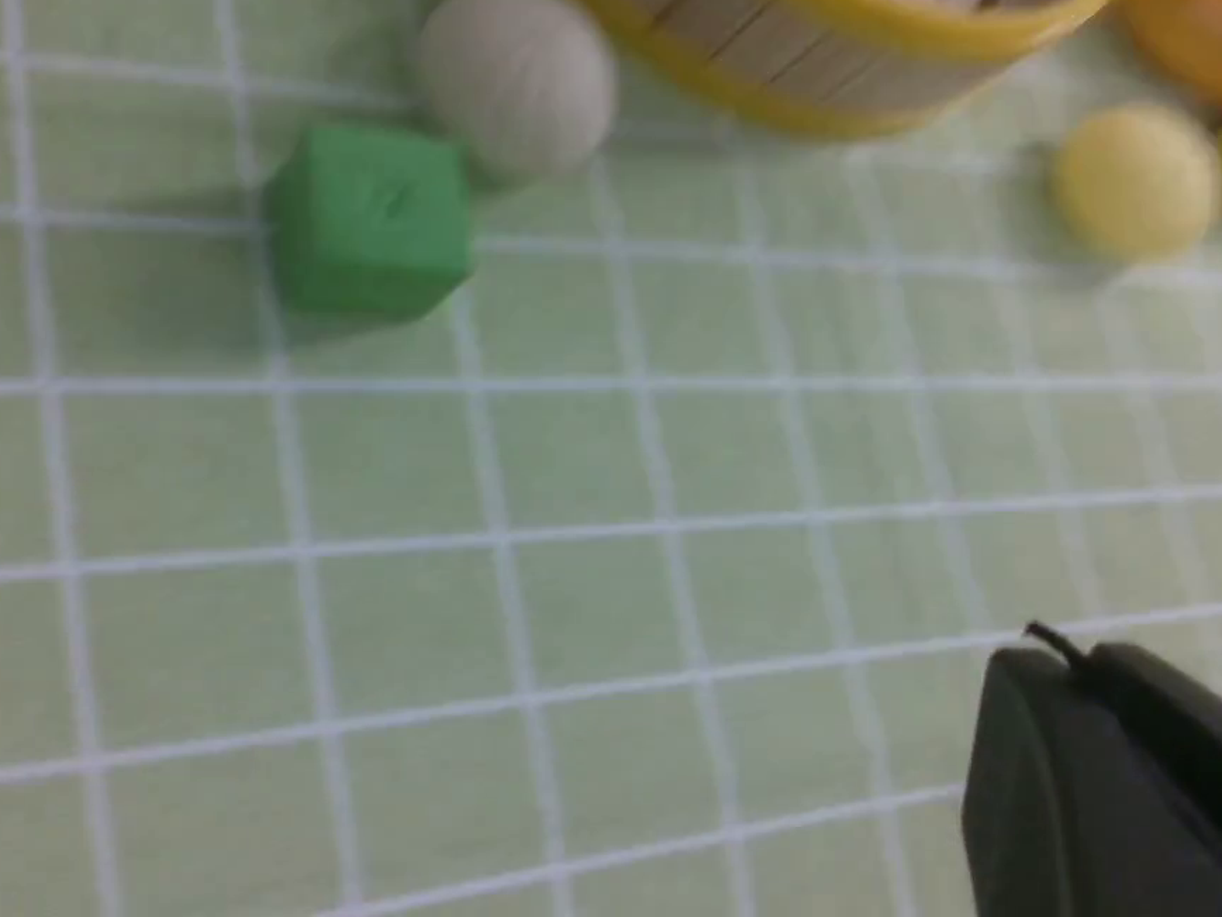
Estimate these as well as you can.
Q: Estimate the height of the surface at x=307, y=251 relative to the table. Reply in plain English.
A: Its height is 2.6cm.
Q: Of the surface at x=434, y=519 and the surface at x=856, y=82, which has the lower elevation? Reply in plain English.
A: The surface at x=434, y=519 is lower.
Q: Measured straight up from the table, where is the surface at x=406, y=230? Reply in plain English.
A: It's 3.2cm up.
